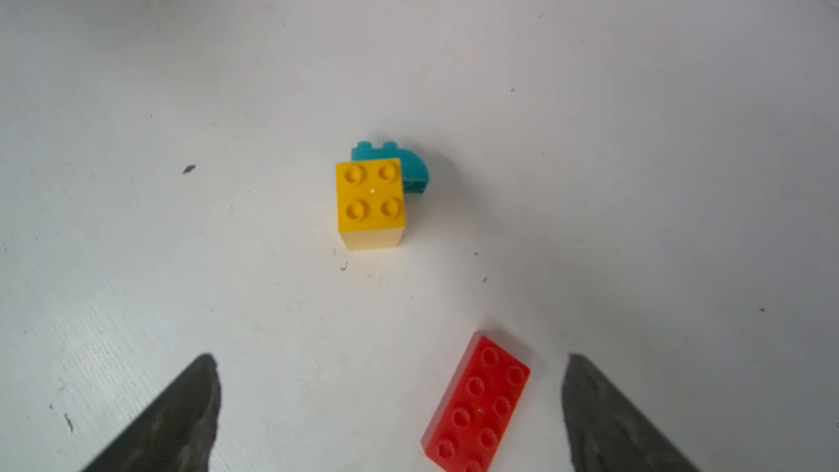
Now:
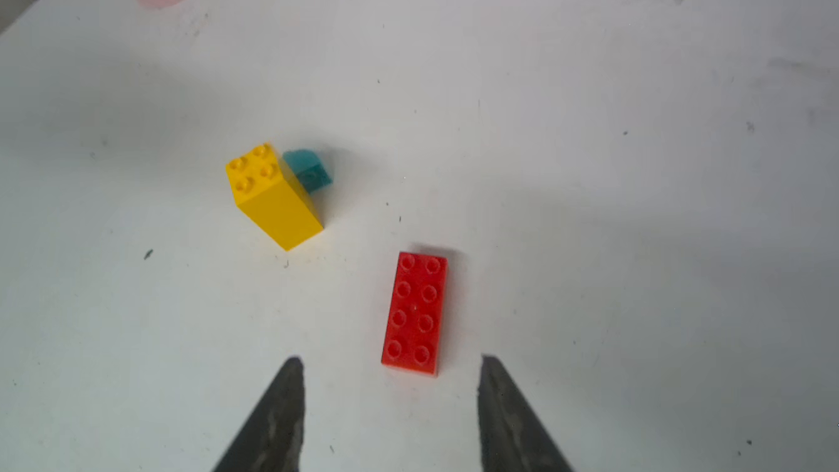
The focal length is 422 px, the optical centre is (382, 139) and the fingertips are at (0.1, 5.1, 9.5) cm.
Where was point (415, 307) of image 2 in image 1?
[480, 411]
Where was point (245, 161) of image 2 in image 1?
[365, 175]
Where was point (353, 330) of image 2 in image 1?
[397, 382]
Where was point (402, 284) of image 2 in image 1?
[476, 380]
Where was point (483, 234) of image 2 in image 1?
[569, 344]
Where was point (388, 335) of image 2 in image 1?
[441, 425]
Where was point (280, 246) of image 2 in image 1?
[343, 242]
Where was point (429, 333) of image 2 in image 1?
[488, 451]
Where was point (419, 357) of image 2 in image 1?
out of view
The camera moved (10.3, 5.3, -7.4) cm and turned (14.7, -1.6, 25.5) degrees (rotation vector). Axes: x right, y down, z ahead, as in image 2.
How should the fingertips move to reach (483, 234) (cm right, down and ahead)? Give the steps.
Same point in image 1: (569, 344)
Lens distortion: small
Corrected for the turn = (569, 344) rotated by (-14.7, 1.6, -25.5) degrees = (720, 371)
Disparity in x = 720 − 483 = 237 px
Pixels from centre = 720 − 382 = 338 px
Depth = (focal length × move right − pixels from centre × move ahead) / disparity = (422 × 10.3 − 338 × (-7.4)) / 237 = (4346.6 − (-2501.2)) / 237 = 6847.8 / 237 = 28.9 cm
Right of the camera ≈ 6.9 cm
Down from the camera ≈ 6.1 cm
From the fingertips = (right, down, depth) − fingertips = (6.9, 6.1, 28.9) − (0.1, 5.1, 9.5) = (6.8, 1.0, 19.4) cm
Between the fingers? no
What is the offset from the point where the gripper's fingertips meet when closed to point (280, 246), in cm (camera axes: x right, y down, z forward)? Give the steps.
Same point in image 1: (343, 242)
Lens distortion: small
Corrected for the turn = (343, 242) rotated by (-14.7, 1.6, -25.5) degrees = (430, 369)
Disparity in x = 430 − 280 = 150 px
Pixels from centre = 430 − 382 = 48 px
Depth = (focal length × move right − pixels from centre × move ahead) / disparity = (422 × 10.3 − 48 × (-7.4)) / 150 = (4346.6 − (-355.2)) / 150 = 4701.8 / 150 = 31.3 cm
Right of the camera ≈ -7.6 cm
Down from the camera ≈ 7.4 cm
From the fingertips = (right, down, depth) − fingertips = (-7.6, 7.4, 31.3) − (0.1, 5.1, 9.5) = (-7.7, 2.3, 21.8) cm
Between the fingers? no
